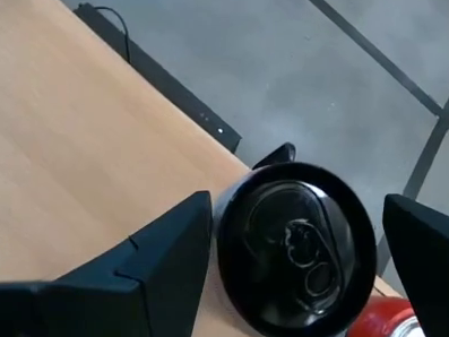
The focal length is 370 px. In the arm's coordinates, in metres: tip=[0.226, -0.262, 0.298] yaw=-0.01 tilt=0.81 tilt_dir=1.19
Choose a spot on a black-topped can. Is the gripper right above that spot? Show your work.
Black-topped can: pixel (295, 245)
Going straight down, the gripper lands at: (299, 210)
Gap right in the image ≈ -0.002 m
Gap up in the image ≈ -0.011 m
Image right, in the arm's axes = (cos(yaw), sin(yaw)) = (cos(-0.01), sin(-0.01)) = (1.000, -0.010)
Image up, in the arm's axes = (-sin(yaw), cos(yaw)) = (0.010, 1.000)
Move = gap right × image right + gap up × image up = -0.002 × (1.000, -0.010) + (-0.011) × (0.010, 1.000) = (-0.002, -0.011) m
New position = tip + move = (0.226, -0.262) + (-0.002, -0.011) = (0.224, -0.273) m
Length of the move = √((-0.002)² + (-0.011)²) = 0.011 m
Lined up (within 0.02 m)? 0.011 < 0.02, so yes
